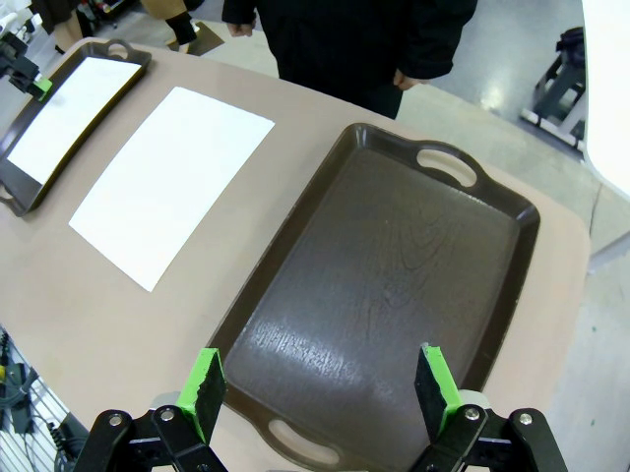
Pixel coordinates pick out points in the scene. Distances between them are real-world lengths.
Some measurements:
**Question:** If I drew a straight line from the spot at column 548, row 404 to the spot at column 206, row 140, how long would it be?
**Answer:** My estimate is 0.601 m.

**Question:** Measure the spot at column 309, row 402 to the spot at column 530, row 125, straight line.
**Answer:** 1.919 m

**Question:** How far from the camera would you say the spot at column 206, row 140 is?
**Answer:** Its depth is about 0.501 m.

